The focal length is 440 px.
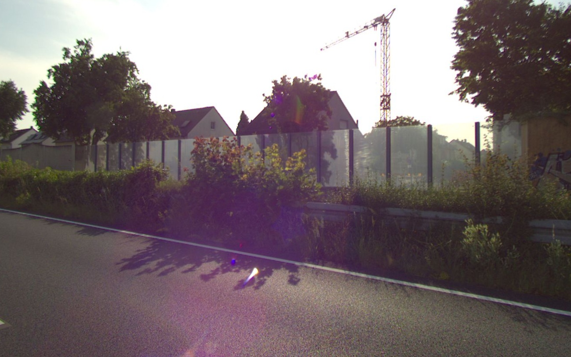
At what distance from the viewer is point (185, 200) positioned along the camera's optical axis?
9.97 m

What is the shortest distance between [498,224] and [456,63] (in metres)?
15.5

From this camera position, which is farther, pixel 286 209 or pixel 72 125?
pixel 72 125

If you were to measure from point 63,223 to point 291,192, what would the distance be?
603 centimetres

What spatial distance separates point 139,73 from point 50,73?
1002 cm

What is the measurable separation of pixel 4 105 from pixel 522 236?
3201 inches

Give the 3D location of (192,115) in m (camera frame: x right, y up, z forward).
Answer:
(-14.38, 9.46, 66.36)

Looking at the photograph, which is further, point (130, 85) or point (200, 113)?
point (200, 113)

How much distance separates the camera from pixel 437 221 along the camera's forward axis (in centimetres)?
658

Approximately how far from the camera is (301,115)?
1101 inches

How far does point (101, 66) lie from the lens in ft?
147

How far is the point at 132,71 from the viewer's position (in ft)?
154

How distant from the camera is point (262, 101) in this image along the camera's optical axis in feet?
94.0

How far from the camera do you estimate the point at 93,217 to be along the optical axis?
37.2 ft

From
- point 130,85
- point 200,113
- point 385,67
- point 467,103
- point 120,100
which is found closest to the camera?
point 467,103

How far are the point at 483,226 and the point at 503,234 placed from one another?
35 cm

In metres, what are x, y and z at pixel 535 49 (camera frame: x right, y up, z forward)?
(10.55, 5.31, 19.04)

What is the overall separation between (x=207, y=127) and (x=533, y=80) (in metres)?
50.9

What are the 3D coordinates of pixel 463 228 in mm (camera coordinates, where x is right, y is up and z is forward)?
(2463, -663, 6311)

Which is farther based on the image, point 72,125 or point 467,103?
point 72,125

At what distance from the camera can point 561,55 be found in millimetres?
19629

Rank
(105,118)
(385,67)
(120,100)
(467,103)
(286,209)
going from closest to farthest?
(286,209) → (467,103) → (105,118) → (120,100) → (385,67)

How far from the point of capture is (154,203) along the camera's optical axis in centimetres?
1059
